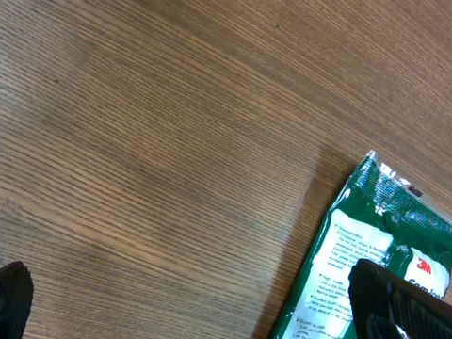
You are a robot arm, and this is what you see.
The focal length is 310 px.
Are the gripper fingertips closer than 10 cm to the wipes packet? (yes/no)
no
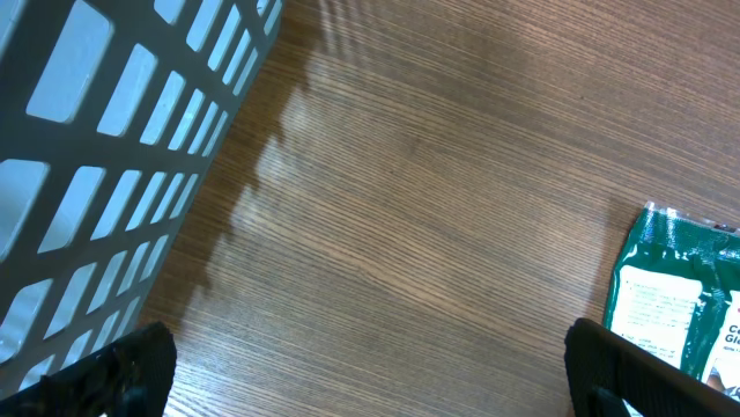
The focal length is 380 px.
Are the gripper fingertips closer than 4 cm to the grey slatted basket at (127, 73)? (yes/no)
no
